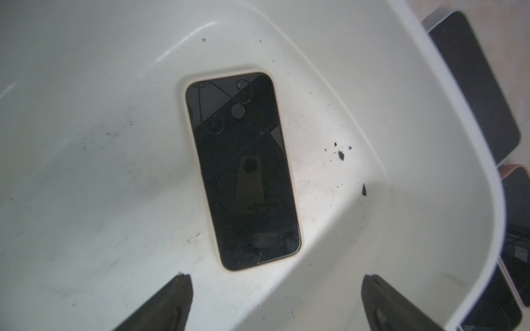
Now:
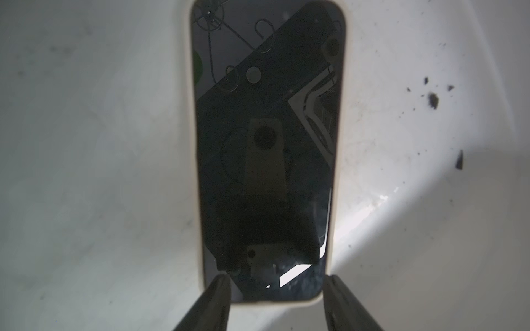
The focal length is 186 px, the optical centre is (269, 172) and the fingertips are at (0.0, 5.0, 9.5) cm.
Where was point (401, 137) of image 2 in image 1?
[325, 177]
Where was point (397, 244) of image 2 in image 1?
[332, 247]
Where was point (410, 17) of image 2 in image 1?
[320, 111]
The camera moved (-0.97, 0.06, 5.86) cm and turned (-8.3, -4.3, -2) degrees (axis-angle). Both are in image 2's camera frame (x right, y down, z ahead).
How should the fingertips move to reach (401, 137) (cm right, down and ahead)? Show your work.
In image 1: (325, 177)
Lens distortion: small
With the camera's turn undone = (325, 177) rotated by (8.3, 4.3, 2) degrees = (341, 152)
Parallax in x = 341 - 401 = -60 px
Pixels from centre = 341 - 269 = 72 px
Depth = (focal length * move right - pixels from centre * move ahead) / parallax = (186 * (-0.97) - 72 * 5.86) / (-60) = (-180.42 - 421.92) / (-60) = -602.34 / (-60) = 10.0 cm
Right of the camera = (x - centre x) * depth / focal length = (401 - 269) * 10.0 / 186 = 7.1 cm
Down from the camera = (y - centre y) * depth / focal length = (137 - 172) * 10.0 / 186 = -1.9 cm
Offset = (right, down, depth) - fingertips = (7.1, -1.9, 10.0) - (0.0, 5.0, 9.5) = (7.1, -6.9, 0.5) cm
Between the fingers? no
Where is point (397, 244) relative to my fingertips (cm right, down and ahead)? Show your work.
In image 1: (332, 247)
Lens distortion: small
With the camera's turn undone = (332, 247) rotated by (8.3, 4.3, 2) degrees = (342, 221)
Parallax in x = 342 - 397 = -55 px
Pixels from centre = 342 - 269 = 73 px
Depth = (focal length * move right - pixels from centre * move ahead) / parallax = (186 * (-0.97) - 73 * 5.86) / (-55) = (-180.42 - 427.78) / (-55) = -608.2 / (-55) = 11.1 cm
Right of the camera ~ 7.6 cm
Down from the camera ~ 4.0 cm
Offset = (right, down, depth) - fingertips = (7.6, 4.0, 11.1) - (0.0, 5.0, 9.5) = (7.6, -1.0, 1.6) cm
Between the fingers? no
